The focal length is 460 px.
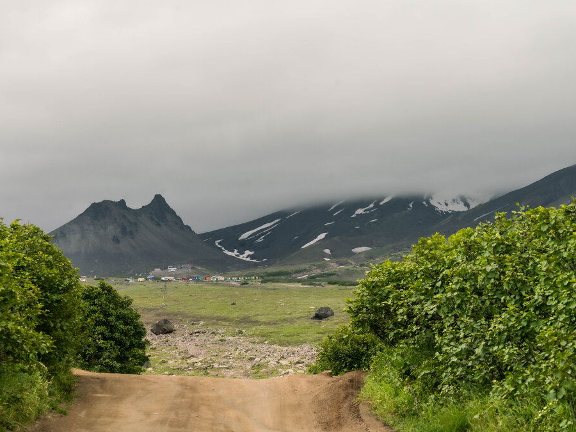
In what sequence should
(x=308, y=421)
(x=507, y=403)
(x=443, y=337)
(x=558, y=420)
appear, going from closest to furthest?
1. (x=558, y=420)
2. (x=507, y=403)
3. (x=443, y=337)
4. (x=308, y=421)

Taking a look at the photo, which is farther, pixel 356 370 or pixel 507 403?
pixel 356 370

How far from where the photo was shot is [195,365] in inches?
2870

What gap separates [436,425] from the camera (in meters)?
12.3

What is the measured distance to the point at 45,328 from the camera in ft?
56.0

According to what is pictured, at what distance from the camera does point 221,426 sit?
15002mm

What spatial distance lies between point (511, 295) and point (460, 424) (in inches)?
145

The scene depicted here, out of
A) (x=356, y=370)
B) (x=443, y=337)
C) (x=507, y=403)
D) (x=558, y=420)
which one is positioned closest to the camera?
(x=558, y=420)

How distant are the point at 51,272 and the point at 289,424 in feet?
34.3

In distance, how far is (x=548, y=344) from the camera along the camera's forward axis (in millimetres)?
8927

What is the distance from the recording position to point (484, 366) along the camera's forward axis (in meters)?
12.5

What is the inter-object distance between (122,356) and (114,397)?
2063 cm

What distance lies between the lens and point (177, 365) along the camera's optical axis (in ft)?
240

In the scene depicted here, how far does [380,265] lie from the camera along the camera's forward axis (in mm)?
20001

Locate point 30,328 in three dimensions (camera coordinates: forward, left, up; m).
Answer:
(12.53, 7.28, -3.18)

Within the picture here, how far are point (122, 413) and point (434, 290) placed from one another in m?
11.5

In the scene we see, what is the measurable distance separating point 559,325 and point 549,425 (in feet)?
6.62

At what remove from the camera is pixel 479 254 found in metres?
14.4

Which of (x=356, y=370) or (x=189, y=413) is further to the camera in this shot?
(x=356, y=370)

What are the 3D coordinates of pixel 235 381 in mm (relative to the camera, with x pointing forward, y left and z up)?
(22280, 2605, -8088)

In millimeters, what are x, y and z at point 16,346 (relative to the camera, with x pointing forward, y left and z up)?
(11532, 7061, -3401)

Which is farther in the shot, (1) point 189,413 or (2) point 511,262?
(1) point 189,413

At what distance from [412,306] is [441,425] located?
5215mm
